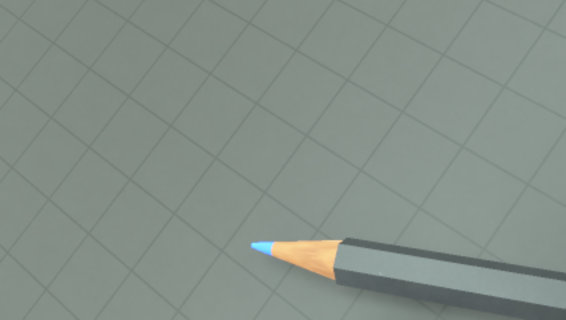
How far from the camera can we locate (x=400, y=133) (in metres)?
0.19

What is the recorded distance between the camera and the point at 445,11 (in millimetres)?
200

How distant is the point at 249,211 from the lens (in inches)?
7.91

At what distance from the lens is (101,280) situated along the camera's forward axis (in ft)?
0.68

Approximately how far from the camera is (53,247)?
0.22 meters

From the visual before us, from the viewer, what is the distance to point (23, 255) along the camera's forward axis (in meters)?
0.22

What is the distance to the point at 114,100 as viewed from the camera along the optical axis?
22.6 centimetres

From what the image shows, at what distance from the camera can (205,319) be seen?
19.6 centimetres
